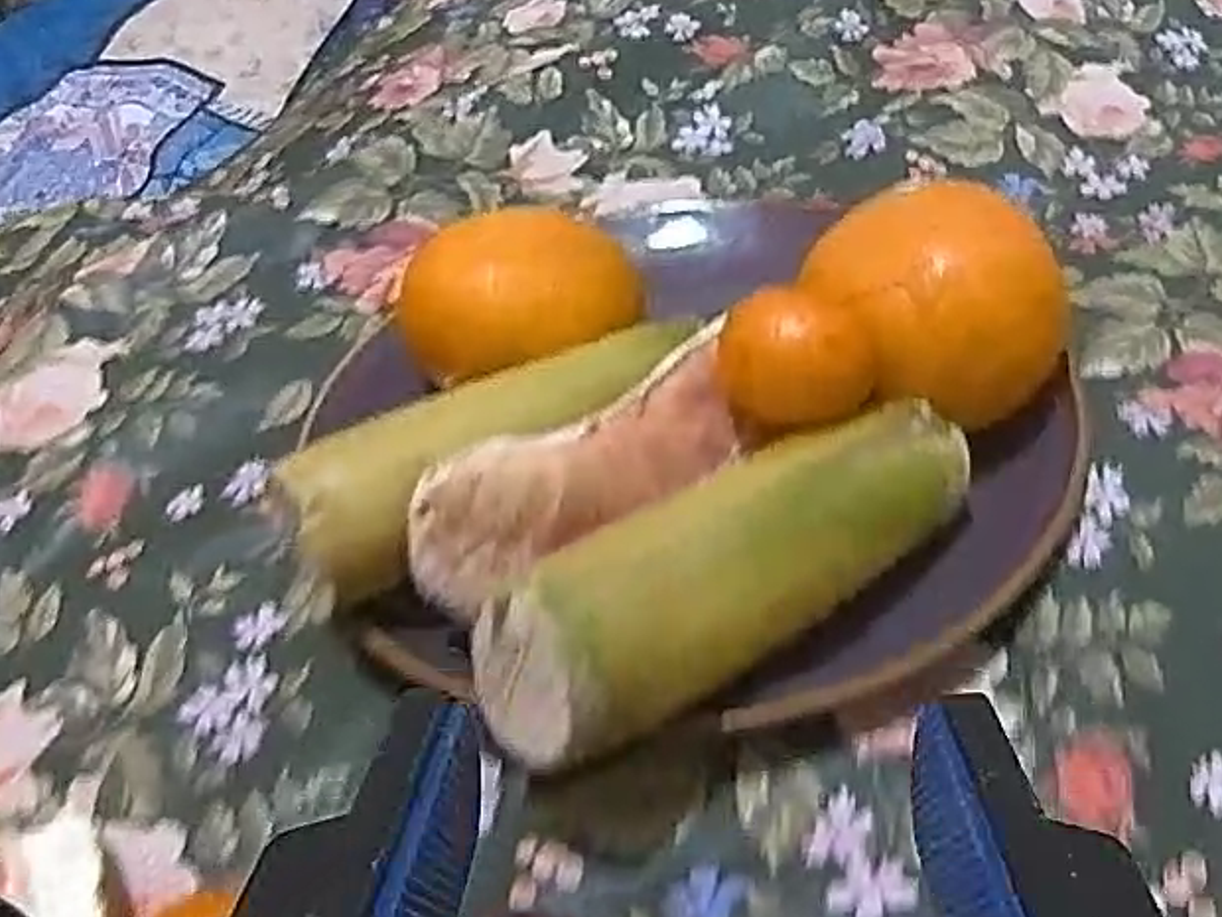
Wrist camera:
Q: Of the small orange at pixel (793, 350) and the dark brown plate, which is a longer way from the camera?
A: the dark brown plate
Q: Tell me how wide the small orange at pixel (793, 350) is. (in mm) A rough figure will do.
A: around 33 millimeters
